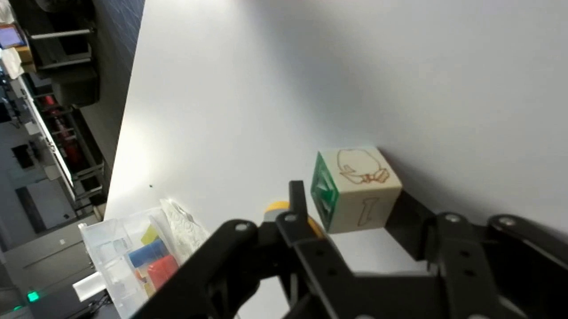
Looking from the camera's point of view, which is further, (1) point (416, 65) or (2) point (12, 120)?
(2) point (12, 120)

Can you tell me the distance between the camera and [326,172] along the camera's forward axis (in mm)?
152

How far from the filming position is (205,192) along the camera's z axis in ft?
1.245

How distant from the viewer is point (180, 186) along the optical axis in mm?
441

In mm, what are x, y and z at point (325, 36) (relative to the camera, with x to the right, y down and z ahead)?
(20, -65, 168)

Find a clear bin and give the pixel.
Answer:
[116, 257]

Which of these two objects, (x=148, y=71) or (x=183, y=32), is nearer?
(x=183, y=32)

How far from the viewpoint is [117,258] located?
51.3 cm

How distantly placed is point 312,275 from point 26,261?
28.007 ft

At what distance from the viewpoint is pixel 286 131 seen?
22.2 cm

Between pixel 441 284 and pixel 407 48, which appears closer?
pixel 441 284

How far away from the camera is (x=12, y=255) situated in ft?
21.021

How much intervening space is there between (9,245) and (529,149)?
27.844ft

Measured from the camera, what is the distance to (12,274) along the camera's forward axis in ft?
21.018

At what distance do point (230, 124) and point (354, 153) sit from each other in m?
0.144

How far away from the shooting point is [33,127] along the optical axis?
20.907 feet

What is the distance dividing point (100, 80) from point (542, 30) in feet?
20.112

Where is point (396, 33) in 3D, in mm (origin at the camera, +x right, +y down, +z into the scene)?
(47, -55, 140)
